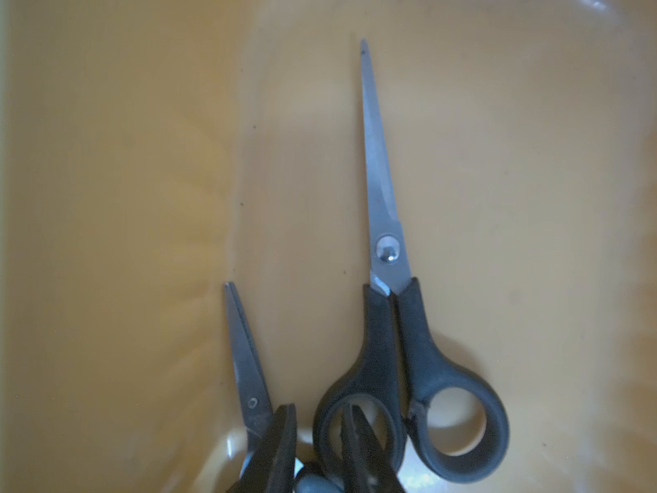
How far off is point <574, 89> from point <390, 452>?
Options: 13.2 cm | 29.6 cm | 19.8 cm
13.2 cm
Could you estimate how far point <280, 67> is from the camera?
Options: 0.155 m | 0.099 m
0.099 m
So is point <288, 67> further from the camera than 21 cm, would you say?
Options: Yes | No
No
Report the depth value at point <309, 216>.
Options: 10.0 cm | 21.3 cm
10.0 cm
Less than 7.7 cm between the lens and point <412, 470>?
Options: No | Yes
No
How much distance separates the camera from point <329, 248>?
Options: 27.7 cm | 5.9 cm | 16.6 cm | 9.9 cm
9.9 cm
